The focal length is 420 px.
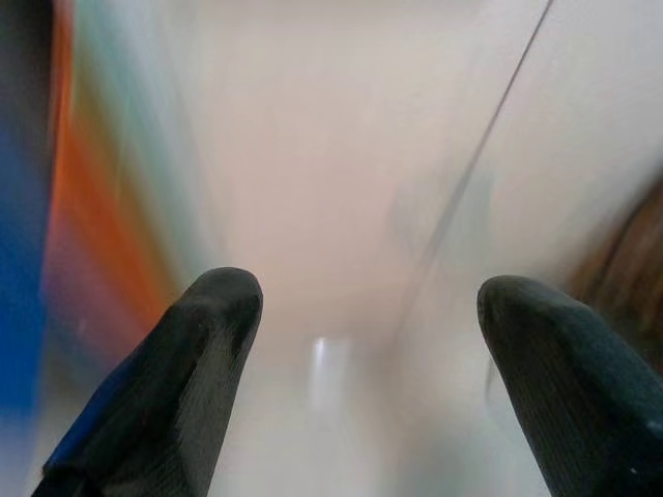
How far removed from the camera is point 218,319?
7.4 cm

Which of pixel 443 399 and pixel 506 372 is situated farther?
pixel 443 399

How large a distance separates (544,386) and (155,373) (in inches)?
2.59

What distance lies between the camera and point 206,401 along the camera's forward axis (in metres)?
0.071

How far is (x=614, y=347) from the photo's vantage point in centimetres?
6.5

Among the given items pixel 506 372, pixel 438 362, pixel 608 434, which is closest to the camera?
pixel 608 434

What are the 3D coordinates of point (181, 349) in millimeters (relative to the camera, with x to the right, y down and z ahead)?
(-24, 15, 66)

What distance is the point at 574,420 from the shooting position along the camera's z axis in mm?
66

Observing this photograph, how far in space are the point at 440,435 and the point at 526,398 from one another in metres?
0.886

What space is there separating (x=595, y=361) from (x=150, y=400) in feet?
0.212

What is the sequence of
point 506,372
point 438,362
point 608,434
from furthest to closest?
point 438,362 → point 506,372 → point 608,434

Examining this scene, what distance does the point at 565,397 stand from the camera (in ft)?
0.225

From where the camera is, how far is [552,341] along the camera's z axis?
2.74 inches

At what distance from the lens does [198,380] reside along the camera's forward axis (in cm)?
6.6

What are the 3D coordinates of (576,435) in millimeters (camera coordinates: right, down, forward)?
(37, 29, 66)

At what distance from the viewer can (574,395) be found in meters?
0.066

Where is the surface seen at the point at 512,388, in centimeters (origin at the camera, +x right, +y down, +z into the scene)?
(3.8, 3.0, 9.1)

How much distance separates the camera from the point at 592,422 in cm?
6.2

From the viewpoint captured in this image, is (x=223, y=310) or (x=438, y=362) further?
(x=438, y=362)

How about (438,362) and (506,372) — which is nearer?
(506,372)

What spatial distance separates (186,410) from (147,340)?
13 mm

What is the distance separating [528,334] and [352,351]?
75.7 cm

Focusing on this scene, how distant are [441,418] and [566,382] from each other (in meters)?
0.887
